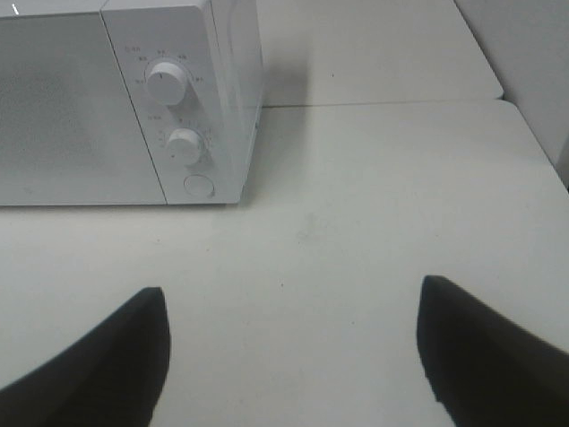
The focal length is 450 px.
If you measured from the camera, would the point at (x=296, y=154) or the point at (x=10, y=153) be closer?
the point at (x=10, y=153)
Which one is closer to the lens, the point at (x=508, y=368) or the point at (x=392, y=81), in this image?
the point at (x=508, y=368)
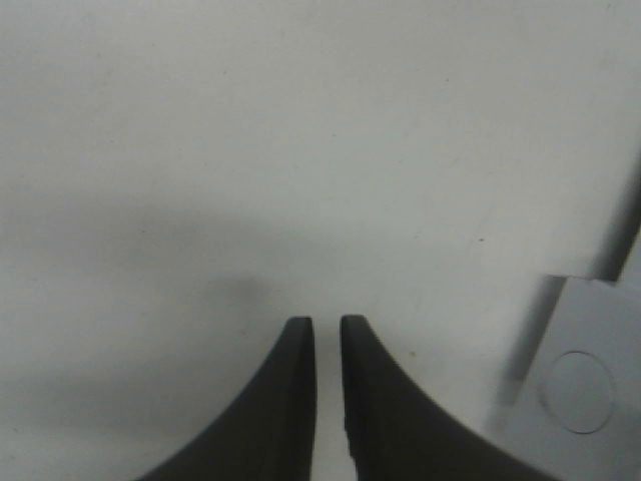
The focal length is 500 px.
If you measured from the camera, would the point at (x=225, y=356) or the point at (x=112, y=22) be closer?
the point at (x=112, y=22)
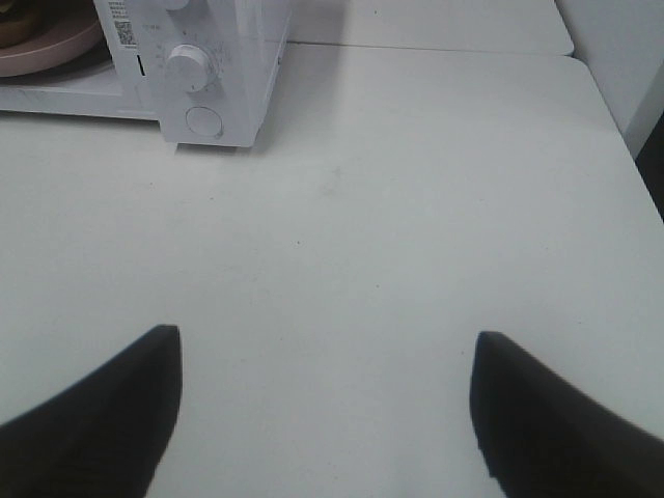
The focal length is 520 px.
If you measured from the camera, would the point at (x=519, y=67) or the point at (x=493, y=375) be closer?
the point at (x=493, y=375)
